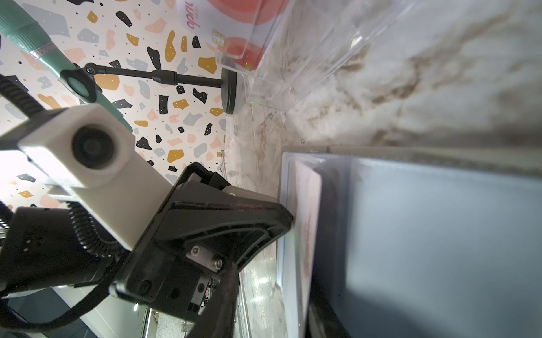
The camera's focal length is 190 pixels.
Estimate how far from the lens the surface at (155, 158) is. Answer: 0.617 m
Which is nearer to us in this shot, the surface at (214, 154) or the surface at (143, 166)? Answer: The surface at (143, 166)
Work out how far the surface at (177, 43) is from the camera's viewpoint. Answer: 0.464 m
